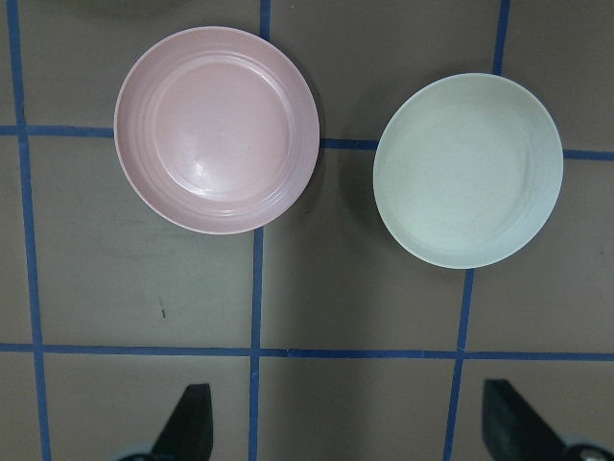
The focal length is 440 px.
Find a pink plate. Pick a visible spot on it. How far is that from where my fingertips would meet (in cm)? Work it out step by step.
Where the fingertips would meet: at (343, 391), depth ≈ 16.0 cm
Pink plate: at (216, 127), depth ≈ 46.2 cm
Forward = object depth - fingertip depth = 46.2 - 16.0 = 30.2 cm
Right of the fingertips ≈ -11.1 cm
Down from the fingertips ≈ -16.5 cm
Total distance = sqrt(forward^2 + right^2 + down^2) = sqrt(30.2^2 + (-11.1)^2 + (-16.5)^2) = 36.2 cm
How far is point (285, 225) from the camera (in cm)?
49.1
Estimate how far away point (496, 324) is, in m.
0.528
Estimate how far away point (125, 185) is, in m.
0.472
